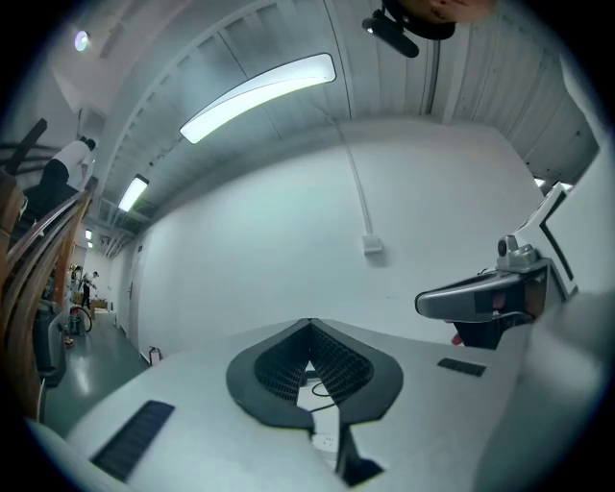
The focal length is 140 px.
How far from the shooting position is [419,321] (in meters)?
0.526

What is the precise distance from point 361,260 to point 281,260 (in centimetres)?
44.7

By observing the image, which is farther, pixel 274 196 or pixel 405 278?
pixel 274 196

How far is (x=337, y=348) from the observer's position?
0.247 ft

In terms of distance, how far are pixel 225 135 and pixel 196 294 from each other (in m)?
1.516

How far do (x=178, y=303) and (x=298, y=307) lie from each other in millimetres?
1203

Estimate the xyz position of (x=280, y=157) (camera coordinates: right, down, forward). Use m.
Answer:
(-0.244, -0.791, 1.141)

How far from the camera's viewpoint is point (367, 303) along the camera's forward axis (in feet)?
2.065

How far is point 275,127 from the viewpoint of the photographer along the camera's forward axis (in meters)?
1.136

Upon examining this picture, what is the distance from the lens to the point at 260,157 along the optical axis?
1.234 metres

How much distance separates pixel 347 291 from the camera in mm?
675

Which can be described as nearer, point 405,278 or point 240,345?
point 405,278

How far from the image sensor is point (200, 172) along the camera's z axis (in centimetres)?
148.8

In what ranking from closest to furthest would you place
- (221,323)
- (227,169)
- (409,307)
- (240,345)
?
1. (409,307)
2. (240,345)
3. (221,323)
4. (227,169)

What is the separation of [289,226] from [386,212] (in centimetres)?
57.1

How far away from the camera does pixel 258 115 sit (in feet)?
3.291

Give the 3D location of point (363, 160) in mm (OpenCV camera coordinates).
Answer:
(383, -592, 874)
